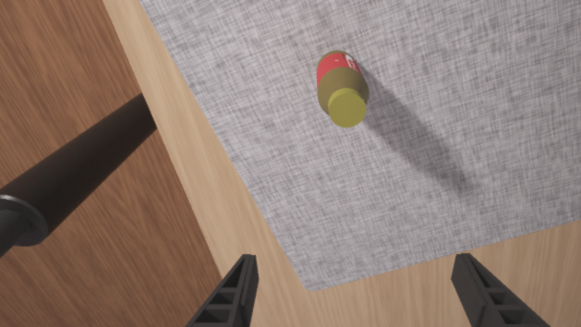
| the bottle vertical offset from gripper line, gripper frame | 2 mm up |
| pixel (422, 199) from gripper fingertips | 372 mm |
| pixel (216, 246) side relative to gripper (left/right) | left |
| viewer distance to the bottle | 265 mm |
